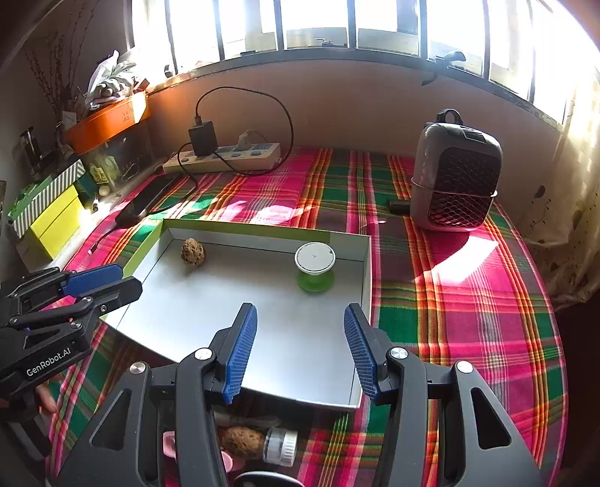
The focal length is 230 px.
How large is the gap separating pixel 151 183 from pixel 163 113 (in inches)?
9.31

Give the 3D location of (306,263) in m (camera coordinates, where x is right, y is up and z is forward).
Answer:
(0.007, -0.010, 0.191)

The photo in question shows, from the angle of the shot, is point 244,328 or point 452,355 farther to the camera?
point 452,355

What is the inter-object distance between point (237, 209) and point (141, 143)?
437mm

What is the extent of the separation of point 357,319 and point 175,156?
532 mm

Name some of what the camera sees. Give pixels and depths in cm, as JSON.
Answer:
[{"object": "plaid cloth", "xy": [469, 318], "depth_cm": 17.1}, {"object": "shallow box", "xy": [359, 262], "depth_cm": 22.6}, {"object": "small jar", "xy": [279, 445], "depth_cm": 10.2}, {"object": "walnut", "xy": [193, 252], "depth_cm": 21.9}, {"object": "green spool", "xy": [315, 266], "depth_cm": 18.7}]

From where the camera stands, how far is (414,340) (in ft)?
0.549

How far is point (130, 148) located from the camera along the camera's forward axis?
433 millimetres

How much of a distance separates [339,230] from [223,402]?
0.748 ft

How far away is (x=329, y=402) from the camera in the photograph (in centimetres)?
14.0

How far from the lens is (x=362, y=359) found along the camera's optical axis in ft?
0.275

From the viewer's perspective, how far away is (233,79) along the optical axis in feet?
1.253

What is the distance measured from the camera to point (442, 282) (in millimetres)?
203

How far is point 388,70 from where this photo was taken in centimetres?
30.3

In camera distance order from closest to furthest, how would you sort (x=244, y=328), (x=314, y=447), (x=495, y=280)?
(x=244, y=328) < (x=314, y=447) < (x=495, y=280)

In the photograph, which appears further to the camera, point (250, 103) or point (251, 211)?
point (250, 103)

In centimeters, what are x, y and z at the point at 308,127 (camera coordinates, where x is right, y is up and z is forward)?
(2.1, 25.9, 43.6)

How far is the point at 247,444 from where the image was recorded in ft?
0.331
